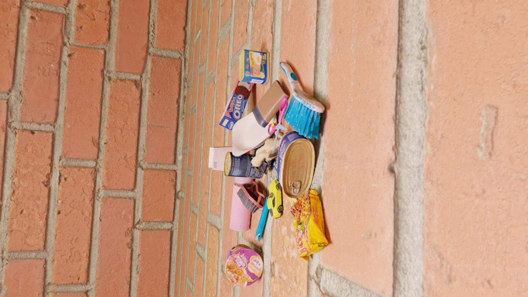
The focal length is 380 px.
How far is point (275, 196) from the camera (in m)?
0.997
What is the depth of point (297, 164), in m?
0.818
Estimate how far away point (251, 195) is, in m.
1.096
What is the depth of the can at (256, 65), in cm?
117.6
